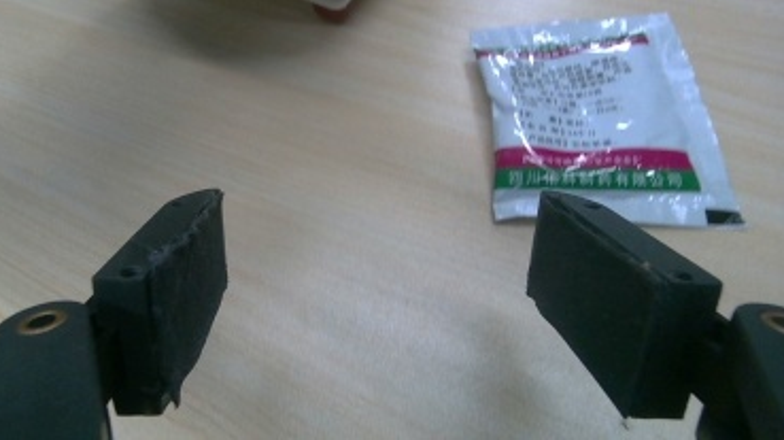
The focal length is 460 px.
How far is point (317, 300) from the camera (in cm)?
13.0
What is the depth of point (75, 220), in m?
0.153
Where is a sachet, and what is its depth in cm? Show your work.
Position in the image: (591, 115)
Opposite edges: (494, 135), (710, 118)
Apparent size = sqrt((710 - 494)**2 + (135 - 118)**2) = 217 px
Actual size ~ 7.0 cm
Distance = focal length * actual size / apparent size = 460 * 7.0 / 217 = 14.8 cm
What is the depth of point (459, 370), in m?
0.116
